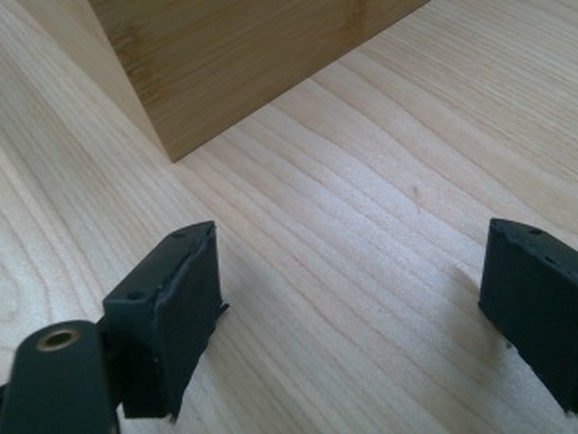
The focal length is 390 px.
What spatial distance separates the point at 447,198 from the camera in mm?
116

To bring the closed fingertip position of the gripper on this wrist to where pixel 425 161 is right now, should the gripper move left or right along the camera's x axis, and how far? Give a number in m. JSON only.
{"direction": "right", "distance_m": 0.027}

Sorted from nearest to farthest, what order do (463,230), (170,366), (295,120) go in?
(170,366) < (463,230) < (295,120)

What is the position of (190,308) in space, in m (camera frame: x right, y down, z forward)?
(-0.018, 0.016, 0.072)

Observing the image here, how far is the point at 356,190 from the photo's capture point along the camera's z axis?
0.119 meters

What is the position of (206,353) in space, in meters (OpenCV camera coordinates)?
(-0.020, 0.034, 0.099)

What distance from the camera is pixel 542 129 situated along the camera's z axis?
0.127 m

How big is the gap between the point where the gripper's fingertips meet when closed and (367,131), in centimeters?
4.2

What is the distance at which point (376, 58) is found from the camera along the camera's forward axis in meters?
0.149

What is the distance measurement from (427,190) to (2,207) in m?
0.129

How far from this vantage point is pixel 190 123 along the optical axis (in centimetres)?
12.3

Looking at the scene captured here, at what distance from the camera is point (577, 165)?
11.8 cm

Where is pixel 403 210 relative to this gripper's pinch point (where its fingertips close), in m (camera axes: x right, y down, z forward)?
(0.017, -0.008, 0.003)

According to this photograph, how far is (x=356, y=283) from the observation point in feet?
0.343

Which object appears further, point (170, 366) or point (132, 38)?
point (132, 38)

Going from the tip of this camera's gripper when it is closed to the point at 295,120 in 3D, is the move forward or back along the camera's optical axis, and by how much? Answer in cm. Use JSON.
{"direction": "forward", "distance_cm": 2.4}

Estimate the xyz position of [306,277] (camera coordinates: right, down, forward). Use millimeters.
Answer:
(5, 16, 106)

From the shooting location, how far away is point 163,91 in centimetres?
10.9

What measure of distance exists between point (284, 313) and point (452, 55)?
0.389 feet

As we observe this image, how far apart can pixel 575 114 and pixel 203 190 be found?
129 mm

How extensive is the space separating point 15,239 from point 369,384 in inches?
4.21

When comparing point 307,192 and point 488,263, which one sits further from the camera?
point 307,192

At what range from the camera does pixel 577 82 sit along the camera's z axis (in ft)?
0.448

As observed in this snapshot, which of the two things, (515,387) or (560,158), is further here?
(560,158)

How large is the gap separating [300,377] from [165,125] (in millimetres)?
79

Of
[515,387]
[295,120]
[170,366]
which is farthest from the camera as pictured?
[295,120]

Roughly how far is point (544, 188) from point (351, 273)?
0.219 ft
